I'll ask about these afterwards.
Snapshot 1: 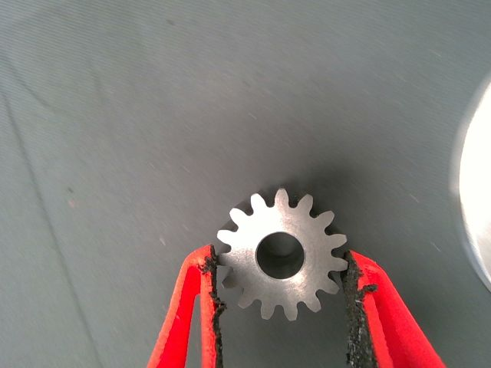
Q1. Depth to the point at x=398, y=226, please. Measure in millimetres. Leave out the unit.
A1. 117

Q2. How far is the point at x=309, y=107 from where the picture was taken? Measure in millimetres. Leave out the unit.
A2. 117

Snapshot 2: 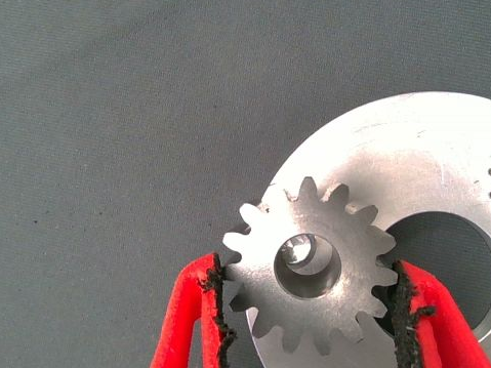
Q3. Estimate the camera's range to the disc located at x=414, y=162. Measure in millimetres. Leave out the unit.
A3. 135

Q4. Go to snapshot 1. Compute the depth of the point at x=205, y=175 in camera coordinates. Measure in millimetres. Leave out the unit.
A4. 122

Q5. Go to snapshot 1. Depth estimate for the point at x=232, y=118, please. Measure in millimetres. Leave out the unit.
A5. 120

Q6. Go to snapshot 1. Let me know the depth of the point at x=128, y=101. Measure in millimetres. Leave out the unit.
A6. 123

